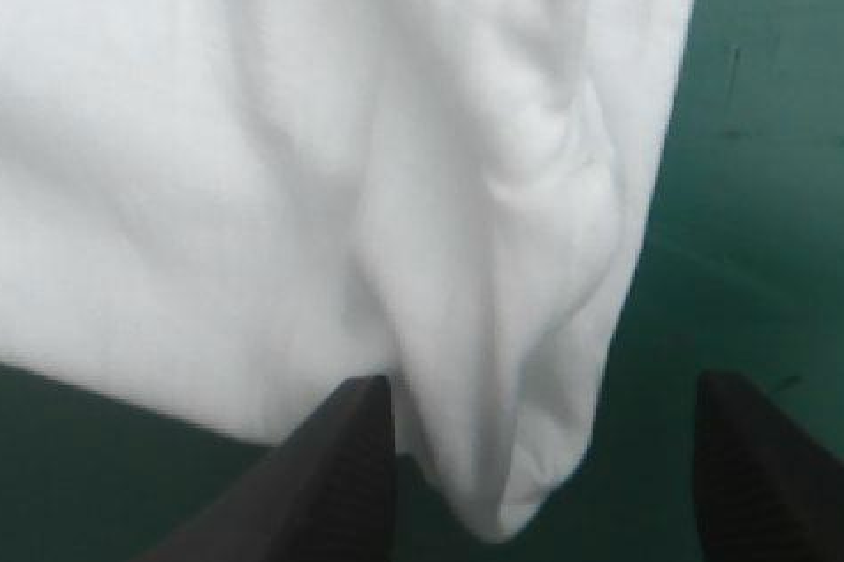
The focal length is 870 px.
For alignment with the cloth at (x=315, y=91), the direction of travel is left.
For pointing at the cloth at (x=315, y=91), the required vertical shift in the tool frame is up.
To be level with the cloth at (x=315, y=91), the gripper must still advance 3 centimetres.
